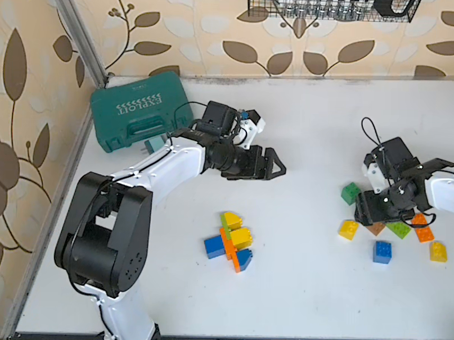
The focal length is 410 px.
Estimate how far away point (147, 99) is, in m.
1.113
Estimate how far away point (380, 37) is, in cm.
116.2
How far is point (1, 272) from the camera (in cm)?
82.5
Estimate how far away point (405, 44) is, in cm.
116.9
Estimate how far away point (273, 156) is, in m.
0.840
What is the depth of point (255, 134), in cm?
86.5
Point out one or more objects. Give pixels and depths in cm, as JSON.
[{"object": "orange lego brick", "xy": [232, 251], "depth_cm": 87.2}, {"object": "small blue lego brick", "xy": [215, 246], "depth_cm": 88.4}, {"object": "yellow lego brick on assembly", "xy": [242, 238], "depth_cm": 89.6}, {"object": "blue lego brick", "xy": [381, 250], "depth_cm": 86.4}, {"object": "yellow lego brick", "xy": [438, 251], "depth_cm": 87.8}, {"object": "green plastic tool case", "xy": [126, 115], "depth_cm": 108.9}]
